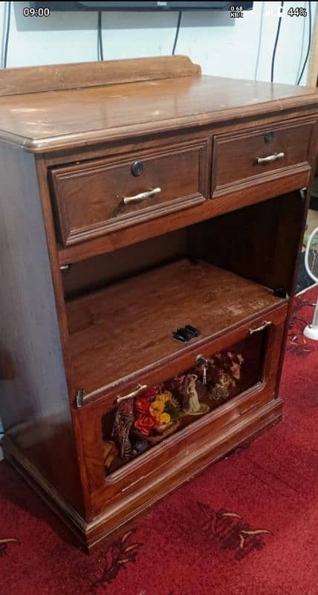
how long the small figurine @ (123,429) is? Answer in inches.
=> Best guess, 5.8 in.
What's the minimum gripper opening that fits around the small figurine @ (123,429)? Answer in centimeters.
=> Approximately 4.4 cm.
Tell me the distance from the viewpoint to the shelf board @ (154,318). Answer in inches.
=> Estimated at 75.9 in.
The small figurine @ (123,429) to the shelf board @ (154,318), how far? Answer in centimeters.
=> About 31.2 cm apart.
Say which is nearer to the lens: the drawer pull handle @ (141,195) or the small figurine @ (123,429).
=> The nearer one is the drawer pull handle.
